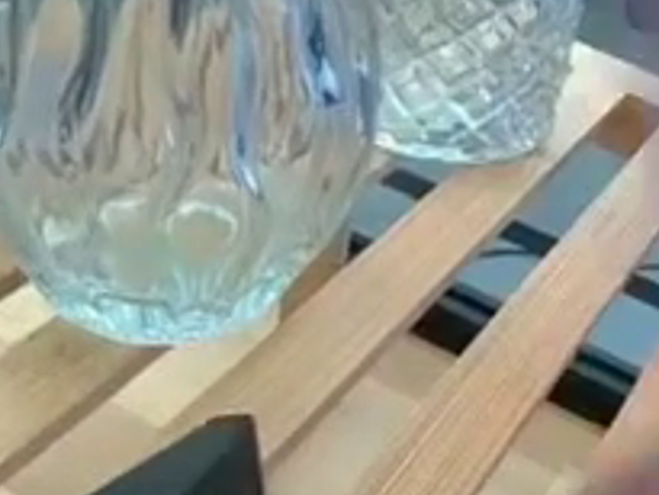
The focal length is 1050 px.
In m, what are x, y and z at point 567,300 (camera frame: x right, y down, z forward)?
(0.043, 0.010, 0.186)

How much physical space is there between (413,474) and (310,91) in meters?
0.056

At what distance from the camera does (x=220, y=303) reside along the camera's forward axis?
158 mm

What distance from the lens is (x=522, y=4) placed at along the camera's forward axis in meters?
0.200

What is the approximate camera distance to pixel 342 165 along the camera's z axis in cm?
15.8

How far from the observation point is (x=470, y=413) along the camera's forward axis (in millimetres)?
161

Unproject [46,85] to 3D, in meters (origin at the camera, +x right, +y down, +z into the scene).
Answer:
(-0.033, -0.019, 0.137)

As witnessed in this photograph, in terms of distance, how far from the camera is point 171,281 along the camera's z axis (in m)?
0.153

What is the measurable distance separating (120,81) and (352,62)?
35mm

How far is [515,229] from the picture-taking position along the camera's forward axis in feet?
0.695

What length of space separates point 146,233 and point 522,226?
8.9cm

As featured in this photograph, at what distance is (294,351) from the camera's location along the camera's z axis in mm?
168

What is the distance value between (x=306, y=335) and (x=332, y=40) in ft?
0.161

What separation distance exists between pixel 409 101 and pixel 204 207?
0.079m

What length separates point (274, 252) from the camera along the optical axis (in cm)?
15.6

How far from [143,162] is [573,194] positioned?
0.350 ft

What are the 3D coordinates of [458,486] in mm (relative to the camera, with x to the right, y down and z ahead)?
(19, 35, 150)

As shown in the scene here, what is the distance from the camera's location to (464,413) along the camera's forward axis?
0.161 meters
